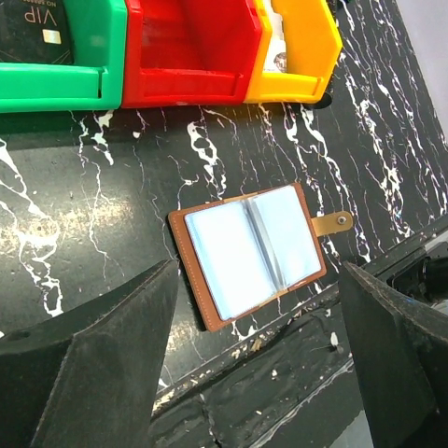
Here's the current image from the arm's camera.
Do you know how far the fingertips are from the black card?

approx. 24.4 centimetres

